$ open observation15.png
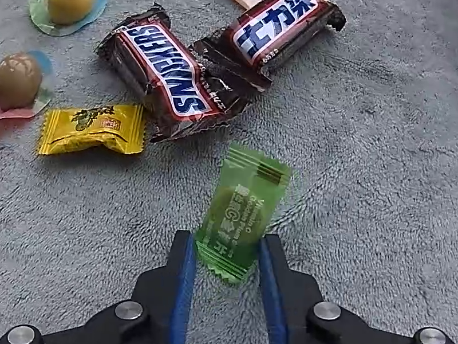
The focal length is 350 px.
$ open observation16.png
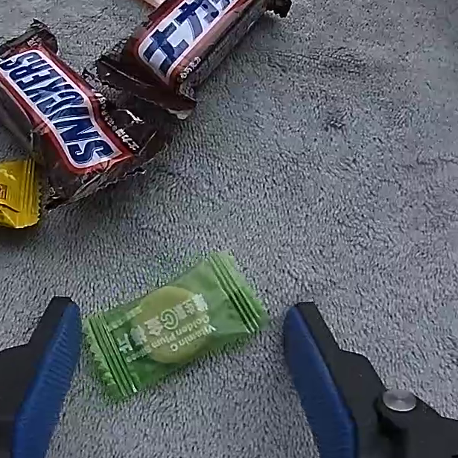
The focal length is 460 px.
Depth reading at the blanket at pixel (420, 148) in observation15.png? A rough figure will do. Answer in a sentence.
From the lens, the blanket at pixel (420, 148) in observation15.png is about 143mm away.
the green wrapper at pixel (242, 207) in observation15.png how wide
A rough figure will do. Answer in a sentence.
The green wrapper at pixel (242, 207) in observation15.png has a width of 21mm.
